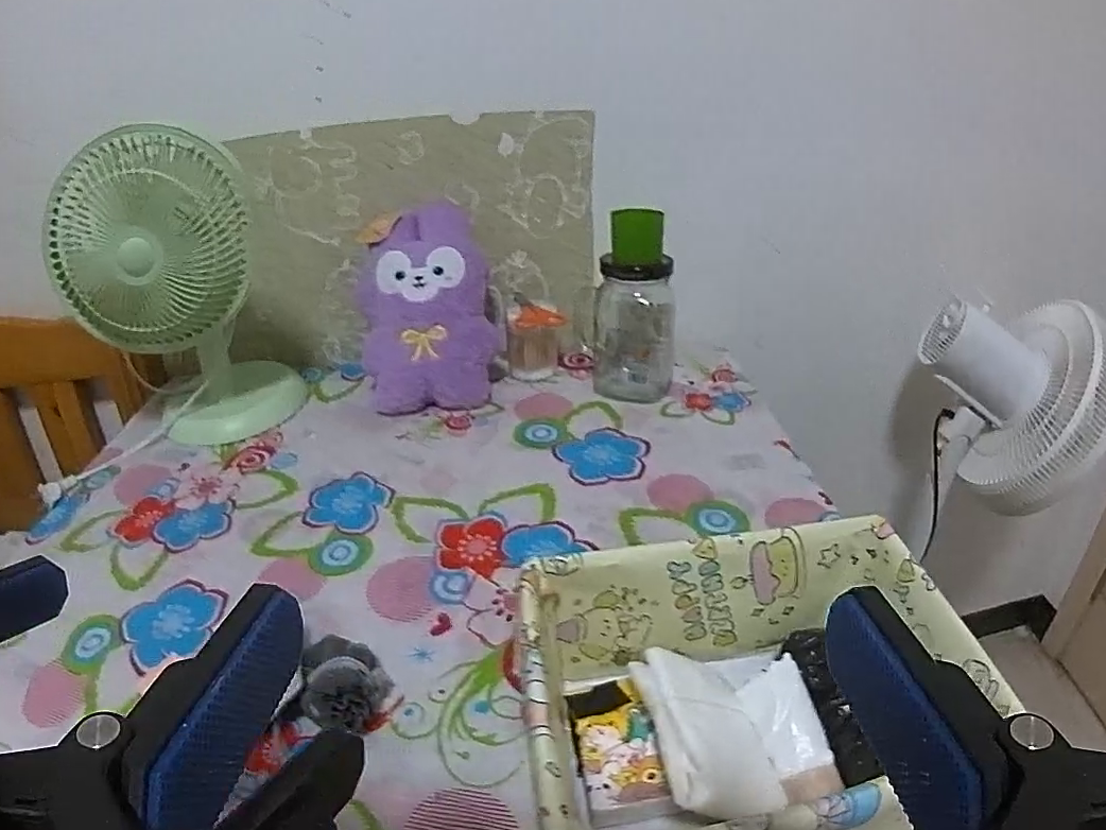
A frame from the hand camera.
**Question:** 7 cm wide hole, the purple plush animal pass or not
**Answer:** No

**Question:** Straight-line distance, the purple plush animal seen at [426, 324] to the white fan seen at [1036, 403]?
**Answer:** 69.3 cm

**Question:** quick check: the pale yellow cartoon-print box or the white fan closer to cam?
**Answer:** The pale yellow cartoon-print box

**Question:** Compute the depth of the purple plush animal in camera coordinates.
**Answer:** 62.0 cm

